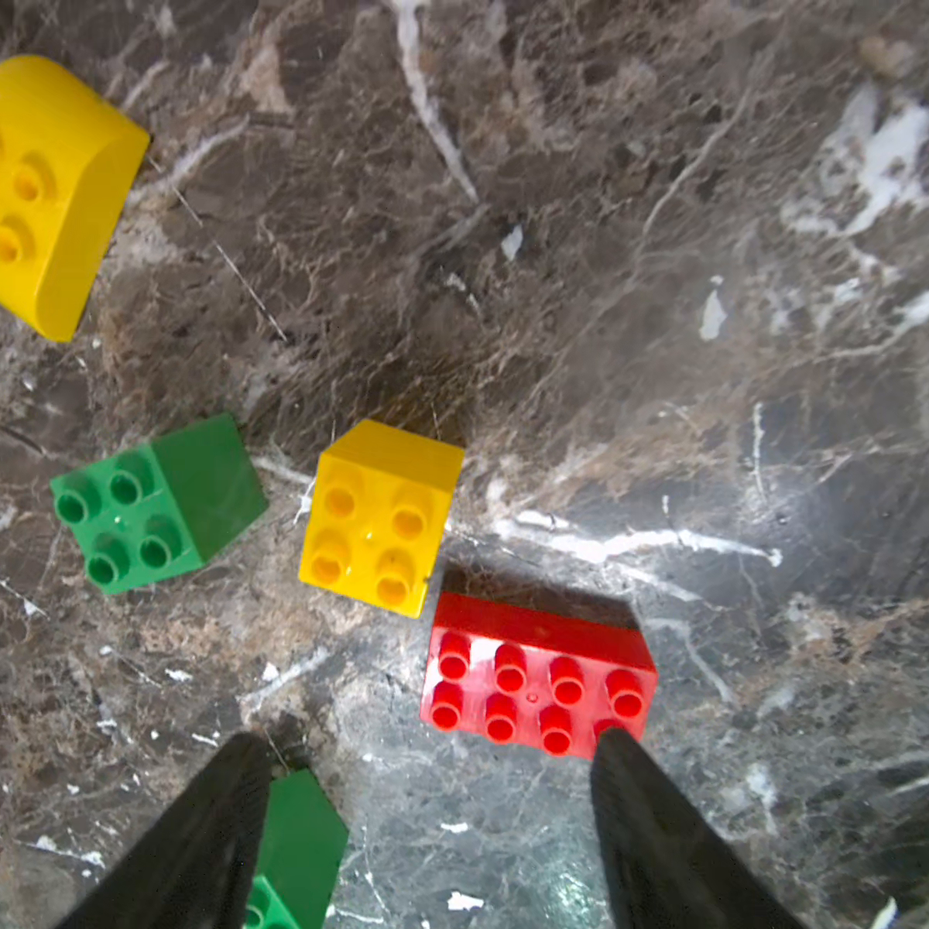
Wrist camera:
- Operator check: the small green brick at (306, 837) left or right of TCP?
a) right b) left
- b)
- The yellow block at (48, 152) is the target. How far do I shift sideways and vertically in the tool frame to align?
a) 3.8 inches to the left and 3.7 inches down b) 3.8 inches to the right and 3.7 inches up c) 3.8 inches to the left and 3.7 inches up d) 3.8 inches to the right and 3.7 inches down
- c)
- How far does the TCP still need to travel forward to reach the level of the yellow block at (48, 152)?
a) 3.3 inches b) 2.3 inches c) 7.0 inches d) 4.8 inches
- a)
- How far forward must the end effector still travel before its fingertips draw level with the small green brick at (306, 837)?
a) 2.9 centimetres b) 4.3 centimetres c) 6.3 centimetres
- b)
